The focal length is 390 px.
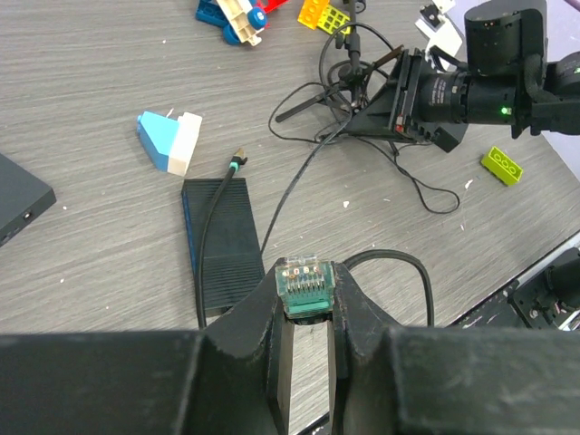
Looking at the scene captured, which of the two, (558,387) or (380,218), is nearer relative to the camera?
(558,387)

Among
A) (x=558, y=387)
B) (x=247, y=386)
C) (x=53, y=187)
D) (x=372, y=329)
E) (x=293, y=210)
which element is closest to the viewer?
(x=558, y=387)

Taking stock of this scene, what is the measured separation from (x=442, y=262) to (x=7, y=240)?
474 millimetres

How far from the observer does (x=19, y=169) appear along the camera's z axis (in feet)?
1.191

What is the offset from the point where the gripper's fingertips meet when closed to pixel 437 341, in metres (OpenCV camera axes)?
(0.005, -0.008, -0.116)

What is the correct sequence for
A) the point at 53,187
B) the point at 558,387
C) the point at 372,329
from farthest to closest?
the point at 53,187, the point at 372,329, the point at 558,387

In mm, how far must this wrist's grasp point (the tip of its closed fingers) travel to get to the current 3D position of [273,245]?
290

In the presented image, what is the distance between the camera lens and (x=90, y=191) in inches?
15.74

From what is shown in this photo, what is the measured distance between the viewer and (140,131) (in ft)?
1.407

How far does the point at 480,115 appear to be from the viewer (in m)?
0.398

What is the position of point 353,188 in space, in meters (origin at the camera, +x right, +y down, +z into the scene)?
(0.085, -0.038, 0.512)

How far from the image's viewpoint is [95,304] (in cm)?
35.5

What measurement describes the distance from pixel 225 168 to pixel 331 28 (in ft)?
1.158

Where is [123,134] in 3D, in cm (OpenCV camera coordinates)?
(-18.2, -9.1, 44.2)

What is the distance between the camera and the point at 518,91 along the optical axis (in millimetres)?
366

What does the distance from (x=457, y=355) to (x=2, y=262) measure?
0.409m

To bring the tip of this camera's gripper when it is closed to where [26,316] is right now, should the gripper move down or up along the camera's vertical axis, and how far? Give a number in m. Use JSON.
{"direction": "down", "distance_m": 0.063}

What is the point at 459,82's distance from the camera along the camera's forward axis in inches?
15.94

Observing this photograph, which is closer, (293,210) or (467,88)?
(467,88)

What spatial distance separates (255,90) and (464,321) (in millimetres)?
407

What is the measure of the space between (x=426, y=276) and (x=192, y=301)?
0.274 meters

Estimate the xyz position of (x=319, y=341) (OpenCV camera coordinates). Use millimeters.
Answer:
(31, 128, 403)

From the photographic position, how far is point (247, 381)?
0.049 meters

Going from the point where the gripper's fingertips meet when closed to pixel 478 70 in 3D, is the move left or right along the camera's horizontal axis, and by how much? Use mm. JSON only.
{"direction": "right", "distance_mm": 177}

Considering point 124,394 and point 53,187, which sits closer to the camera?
point 124,394

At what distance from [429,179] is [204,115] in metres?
0.329

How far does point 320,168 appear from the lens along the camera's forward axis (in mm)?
510
